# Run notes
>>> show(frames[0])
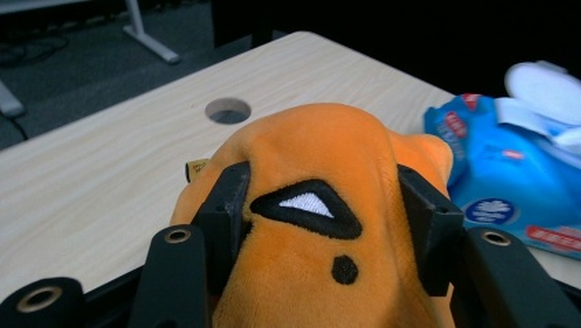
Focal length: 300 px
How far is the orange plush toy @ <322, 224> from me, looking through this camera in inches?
3.1 in
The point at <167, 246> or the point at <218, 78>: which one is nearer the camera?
The point at <167, 246>
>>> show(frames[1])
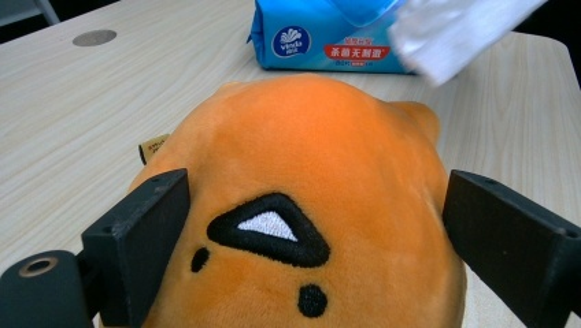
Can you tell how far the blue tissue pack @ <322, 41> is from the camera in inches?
10.8 in
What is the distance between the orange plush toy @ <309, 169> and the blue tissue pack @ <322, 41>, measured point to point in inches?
9.1 in
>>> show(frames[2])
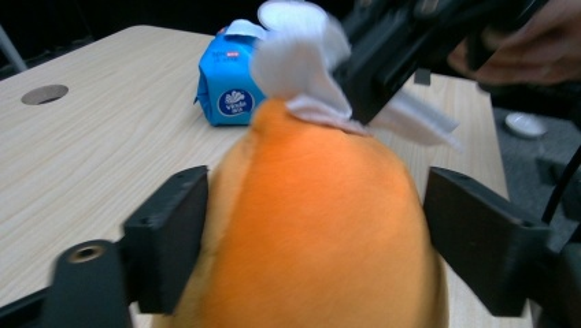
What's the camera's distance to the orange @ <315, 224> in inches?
3.2 in
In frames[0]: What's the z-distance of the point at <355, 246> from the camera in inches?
3.0 in
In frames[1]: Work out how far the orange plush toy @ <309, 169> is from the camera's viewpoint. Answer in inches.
3.0 in
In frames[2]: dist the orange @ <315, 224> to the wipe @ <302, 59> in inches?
1.9 in
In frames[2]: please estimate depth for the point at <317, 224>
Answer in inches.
3.2 in
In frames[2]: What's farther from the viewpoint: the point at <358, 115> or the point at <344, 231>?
The point at <358, 115>
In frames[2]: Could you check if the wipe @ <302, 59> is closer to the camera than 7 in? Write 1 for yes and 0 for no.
1
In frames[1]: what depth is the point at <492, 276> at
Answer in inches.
3.0 in
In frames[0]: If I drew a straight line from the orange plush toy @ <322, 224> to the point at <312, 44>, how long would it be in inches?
17.3 in
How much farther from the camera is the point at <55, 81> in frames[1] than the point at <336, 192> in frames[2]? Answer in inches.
8.2 in
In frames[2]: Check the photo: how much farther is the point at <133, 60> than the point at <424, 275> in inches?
14.3 in
